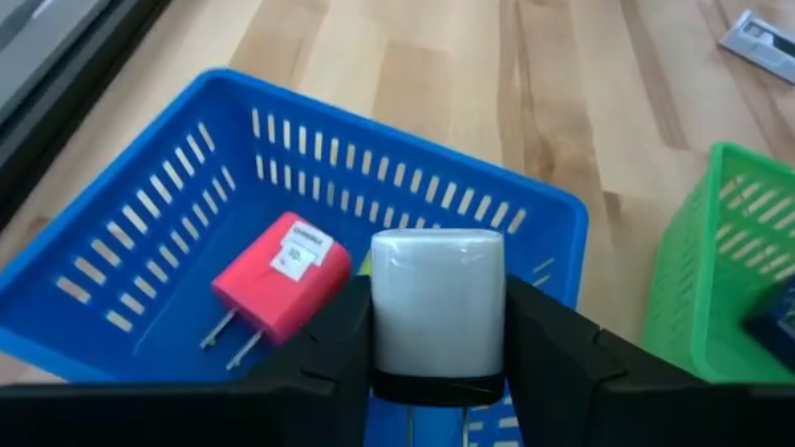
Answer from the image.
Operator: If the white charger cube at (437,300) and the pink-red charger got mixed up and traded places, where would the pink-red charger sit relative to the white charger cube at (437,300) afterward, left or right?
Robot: right
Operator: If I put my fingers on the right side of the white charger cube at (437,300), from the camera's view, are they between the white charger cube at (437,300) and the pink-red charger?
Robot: no
